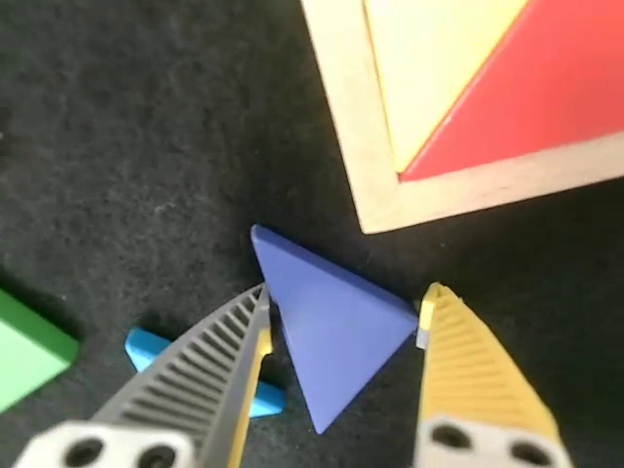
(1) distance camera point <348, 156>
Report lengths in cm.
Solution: 9.3 centimetres
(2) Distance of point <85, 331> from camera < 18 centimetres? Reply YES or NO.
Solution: YES
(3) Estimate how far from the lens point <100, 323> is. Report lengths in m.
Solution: 0.125 metres
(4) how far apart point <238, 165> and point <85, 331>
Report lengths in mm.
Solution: 69 millimetres
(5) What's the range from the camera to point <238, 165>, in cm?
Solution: 10.1 centimetres
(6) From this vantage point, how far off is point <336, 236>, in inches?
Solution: 4.3 inches
